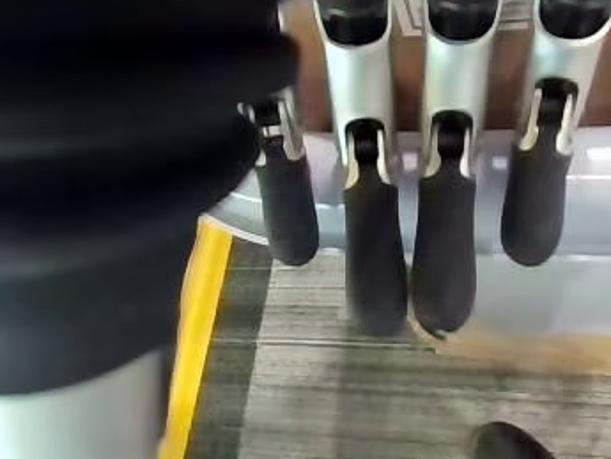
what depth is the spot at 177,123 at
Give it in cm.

I'd estimate 7.3 centimetres.

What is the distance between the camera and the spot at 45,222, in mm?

Maybe 70 millimetres.

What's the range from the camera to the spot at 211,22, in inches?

About 2.7 inches.

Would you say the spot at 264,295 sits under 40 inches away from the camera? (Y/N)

Y

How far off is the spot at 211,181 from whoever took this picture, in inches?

That's 3.1 inches.

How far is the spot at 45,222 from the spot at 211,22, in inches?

That's roughly 1.2 inches.

